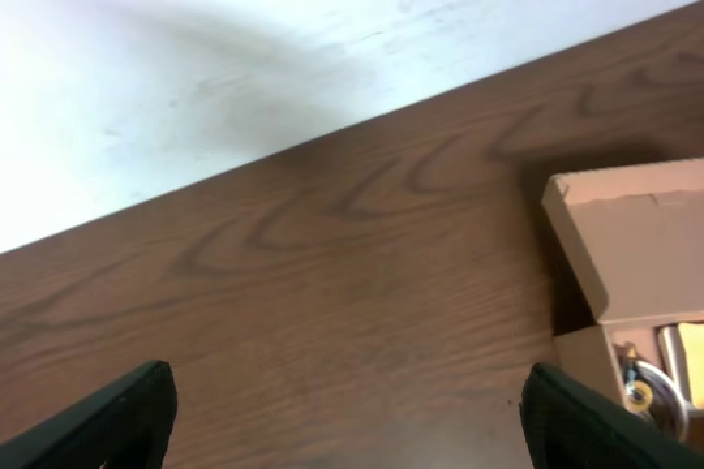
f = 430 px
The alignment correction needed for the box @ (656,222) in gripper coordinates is 30.2cm right and 9.5cm down.
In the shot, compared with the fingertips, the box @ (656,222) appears higher.
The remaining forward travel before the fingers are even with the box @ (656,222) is 30.0cm.
